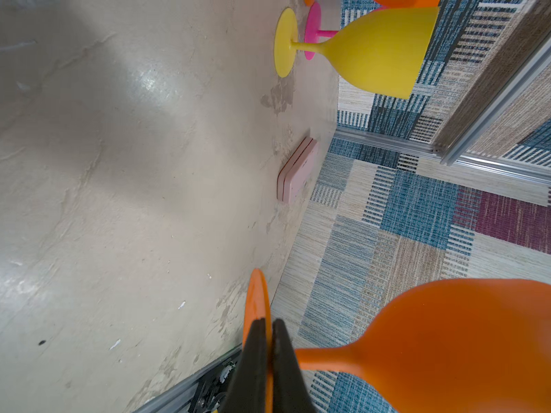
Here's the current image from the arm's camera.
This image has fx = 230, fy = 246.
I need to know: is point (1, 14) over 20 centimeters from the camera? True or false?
false

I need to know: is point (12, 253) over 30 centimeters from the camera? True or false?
false

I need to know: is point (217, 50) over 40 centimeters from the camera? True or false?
false

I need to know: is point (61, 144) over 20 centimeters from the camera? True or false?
false

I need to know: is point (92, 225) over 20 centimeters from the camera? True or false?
false

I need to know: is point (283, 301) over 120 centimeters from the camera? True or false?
false

